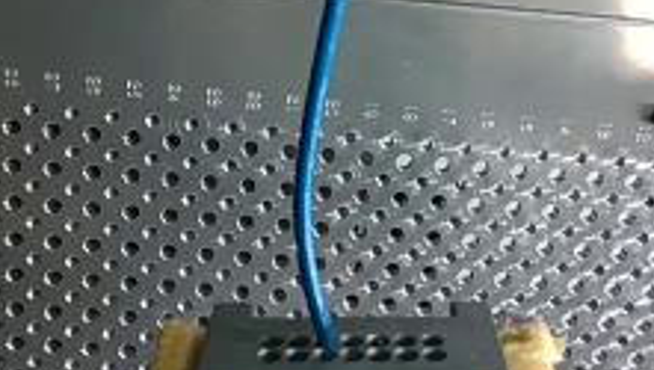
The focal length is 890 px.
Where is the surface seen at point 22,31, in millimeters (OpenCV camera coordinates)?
(-148, -75, 442)

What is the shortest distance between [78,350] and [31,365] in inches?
1.11

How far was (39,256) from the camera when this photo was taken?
0.475 metres

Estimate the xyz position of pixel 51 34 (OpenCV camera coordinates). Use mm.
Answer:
(-134, -73, 443)

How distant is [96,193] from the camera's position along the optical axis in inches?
18.26

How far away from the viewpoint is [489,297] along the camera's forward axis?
479 mm

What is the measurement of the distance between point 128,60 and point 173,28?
0.091 ft

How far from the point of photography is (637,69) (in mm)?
444

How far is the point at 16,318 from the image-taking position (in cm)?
48.3

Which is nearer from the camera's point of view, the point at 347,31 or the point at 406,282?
the point at 347,31

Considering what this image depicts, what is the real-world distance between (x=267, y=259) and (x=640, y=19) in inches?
8.80

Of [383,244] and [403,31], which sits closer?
[403,31]

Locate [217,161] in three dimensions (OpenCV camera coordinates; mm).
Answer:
(-56, -12, 459)

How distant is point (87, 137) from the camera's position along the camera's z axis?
45.7 centimetres

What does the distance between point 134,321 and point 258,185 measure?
0.105 m

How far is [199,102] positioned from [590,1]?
19.8 centimetres

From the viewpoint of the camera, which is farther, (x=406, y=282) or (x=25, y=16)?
(x=406, y=282)

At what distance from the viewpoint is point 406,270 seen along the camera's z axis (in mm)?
474

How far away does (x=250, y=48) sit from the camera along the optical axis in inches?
17.47

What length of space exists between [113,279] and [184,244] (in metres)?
0.044

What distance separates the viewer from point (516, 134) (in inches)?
17.87
